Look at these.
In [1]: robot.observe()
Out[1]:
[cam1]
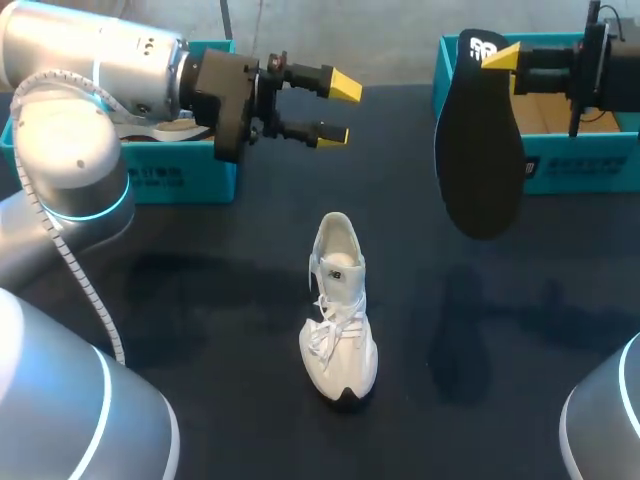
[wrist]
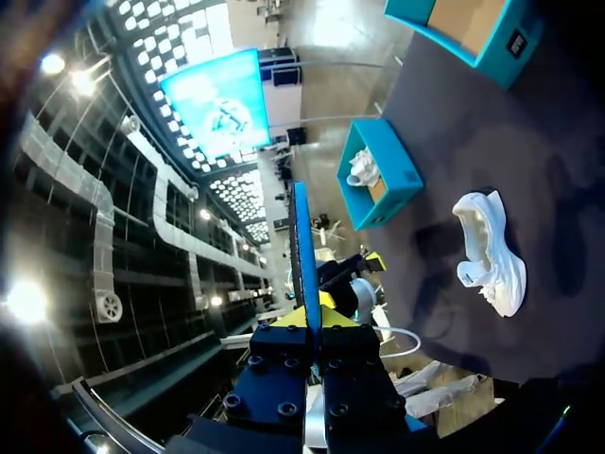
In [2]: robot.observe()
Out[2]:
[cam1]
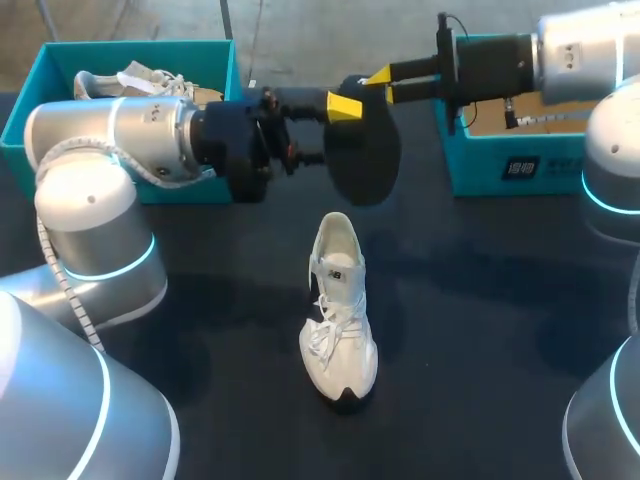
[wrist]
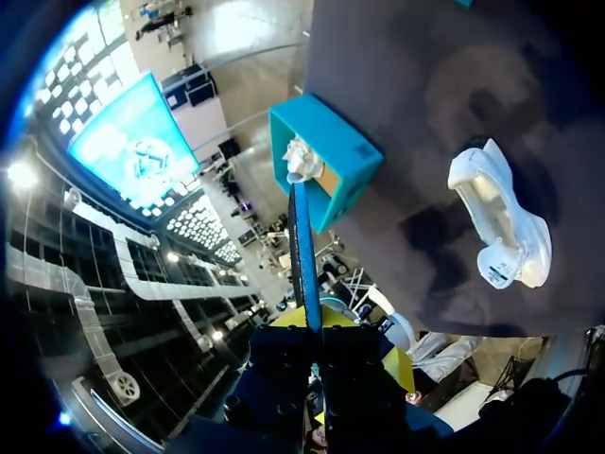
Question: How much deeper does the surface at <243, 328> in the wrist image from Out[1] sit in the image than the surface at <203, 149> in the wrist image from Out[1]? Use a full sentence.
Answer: Relative to the camera, the surface at <243, 328> in the wrist image from Out[1] is deeper than the surface at <203, 149> in the wrist image from Out[1] by 5.28 m.

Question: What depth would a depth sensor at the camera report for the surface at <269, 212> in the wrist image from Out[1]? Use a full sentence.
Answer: Measured from the camera, the surface at <269, 212> in the wrist image from Out[1] is 7.28 m away.

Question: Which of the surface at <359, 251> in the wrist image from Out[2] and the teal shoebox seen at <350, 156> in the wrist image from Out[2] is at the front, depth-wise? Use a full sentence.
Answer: Checking the surface at <359, 251> in the wrist image from Out[2] against the teal shoebox seen at <350, 156> in the wrist image from Out[2], the one with less depth is the teal shoebox seen at <350, 156> in the wrist image from Out[2].

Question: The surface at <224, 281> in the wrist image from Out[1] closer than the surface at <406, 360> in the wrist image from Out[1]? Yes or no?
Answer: no

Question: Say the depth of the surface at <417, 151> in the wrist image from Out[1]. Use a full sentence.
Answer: The z-distance from the camera to the surface at <417, 151> in the wrist image from Out[1] is 0.53 m.

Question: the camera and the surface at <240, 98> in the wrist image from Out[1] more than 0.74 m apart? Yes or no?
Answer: yes

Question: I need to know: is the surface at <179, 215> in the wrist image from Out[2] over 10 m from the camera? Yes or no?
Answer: no

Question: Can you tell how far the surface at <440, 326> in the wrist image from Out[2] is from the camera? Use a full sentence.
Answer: The surface at <440, 326> in the wrist image from Out[2] has a depth from the camera of 0.62 m.

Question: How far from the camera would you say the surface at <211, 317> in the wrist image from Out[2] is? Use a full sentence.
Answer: The surface at <211, 317> in the wrist image from Out[2] appears at a camera distance of 6.09 m.

